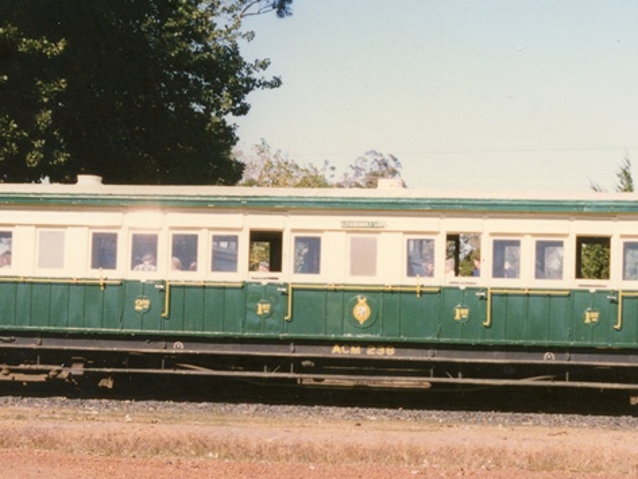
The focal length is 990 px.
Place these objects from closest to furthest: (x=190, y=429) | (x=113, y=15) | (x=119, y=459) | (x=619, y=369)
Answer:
1. (x=119, y=459)
2. (x=190, y=429)
3. (x=619, y=369)
4. (x=113, y=15)

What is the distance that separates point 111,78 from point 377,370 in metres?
14.0

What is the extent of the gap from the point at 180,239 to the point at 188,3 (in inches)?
581

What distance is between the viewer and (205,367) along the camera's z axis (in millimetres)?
17278

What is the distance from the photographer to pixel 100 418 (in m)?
14.9

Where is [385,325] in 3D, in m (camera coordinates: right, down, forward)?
(1.08, 1.41, 16.24)

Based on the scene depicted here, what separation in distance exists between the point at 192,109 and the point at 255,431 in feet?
58.0

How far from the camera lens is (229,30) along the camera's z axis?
4070 cm

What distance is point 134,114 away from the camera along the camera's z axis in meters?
28.1

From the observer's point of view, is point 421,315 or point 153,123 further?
point 153,123

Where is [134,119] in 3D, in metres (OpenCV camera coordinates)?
(-5.19, -3.37, 27.97)

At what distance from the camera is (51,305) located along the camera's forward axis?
673 inches

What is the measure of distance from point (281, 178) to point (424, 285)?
38815 mm

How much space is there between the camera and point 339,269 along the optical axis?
16423 mm

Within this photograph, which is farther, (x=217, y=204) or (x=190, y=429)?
(x=217, y=204)

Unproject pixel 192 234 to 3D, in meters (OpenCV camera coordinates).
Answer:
(-2.14, -0.09, 16.83)

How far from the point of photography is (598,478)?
10.8m

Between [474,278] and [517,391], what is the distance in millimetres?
2678

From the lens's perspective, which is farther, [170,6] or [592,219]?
[170,6]

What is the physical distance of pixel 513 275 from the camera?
16.0 m

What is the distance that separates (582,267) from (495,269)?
140 centimetres

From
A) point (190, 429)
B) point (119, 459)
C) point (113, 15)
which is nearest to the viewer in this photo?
point (119, 459)

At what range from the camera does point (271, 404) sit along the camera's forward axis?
16.9m
